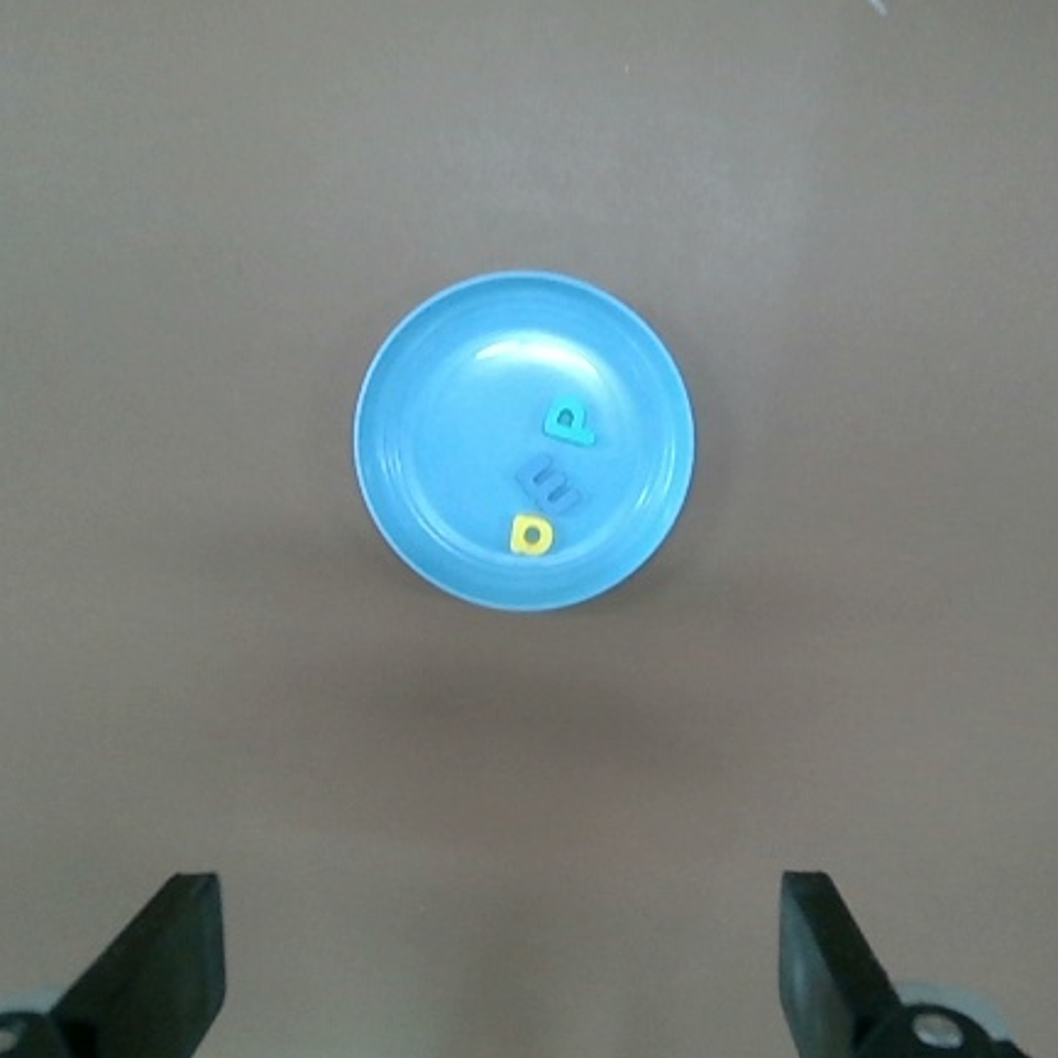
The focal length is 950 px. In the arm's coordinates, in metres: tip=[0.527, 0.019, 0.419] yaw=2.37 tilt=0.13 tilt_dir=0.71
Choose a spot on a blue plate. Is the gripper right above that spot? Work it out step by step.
Blue plate: pixel (521, 409)
Spot straight below the gripper: (555, 488)
Error right in the image ≈ -0.020 m
Error up in the image ≈ 0.048 m
Image right, in the arm's axes = (cos(yaw), sin(yaw)) = (cos(2.37), sin(2.37)) = (-0.717, 0.697)
Image up, in the arm's axes = (-sin(yaw), cos(yaw)) = (-0.697, -0.717)
Move = error right × image right + error up × image up = -0.020 × (-0.717, 0.697) + 0.048 × (-0.697, -0.717) = (-0.019, -0.048) m
Goal = tip + move = (0.527, 0.019) + (-0.019, -0.048) = (0.508, -0.029) m
Length of the move = √((-0.019)² + (-0.048)²) = 0.052 m
Lined up (within 0.02 m)? 0.052 ≥ 0.02, so no
